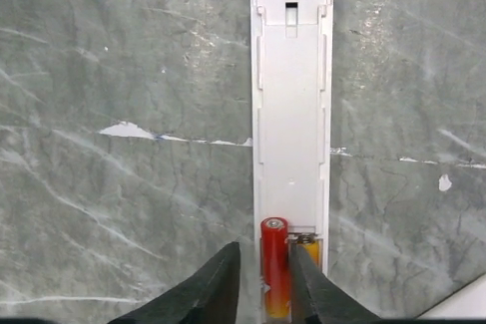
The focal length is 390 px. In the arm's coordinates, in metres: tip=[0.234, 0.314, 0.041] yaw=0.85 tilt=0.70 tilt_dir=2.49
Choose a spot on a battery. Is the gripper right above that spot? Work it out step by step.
Battery: pixel (274, 248)
Going straight down, the gripper lands at: (262, 255)
Error right in the image ≈ 0.004 m
Error up in the image ≈ 0.003 m
Image right, in the arm's axes = (cos(yaw), sin(yaw)) = (cos(0.85), sin(0.85)) = (0.660, 0.751)
Image up, in the arm's axes = (-sin(yaw), cos(yaw)) = (-0.751, 0.660)
Move = error right × image right + error up × image up = 0.004 × (0.660, 0.751) + 0.003 × (-0.751, 0.660) = (0.000, 0.005) m
Goal = tip + move = (0.234, 0.314) + (0.000, 0.005) = (0.234, 0.319) m
Distance to move = √(0.000² + 0.005²) = 0.005 m
Lined up (within 0.02 m)? 0.005 < 0.02, so yes
